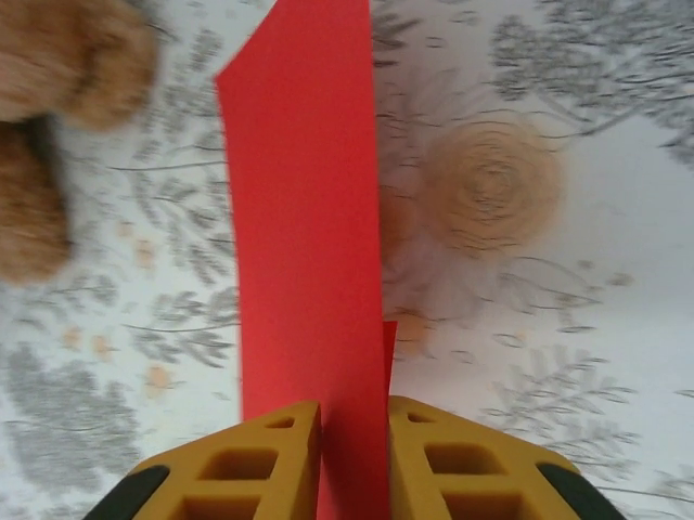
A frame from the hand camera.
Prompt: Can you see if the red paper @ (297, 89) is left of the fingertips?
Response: Yes

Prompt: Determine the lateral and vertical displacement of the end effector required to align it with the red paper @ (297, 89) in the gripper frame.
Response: Left: 1.6 cm; up: 6.4 cm

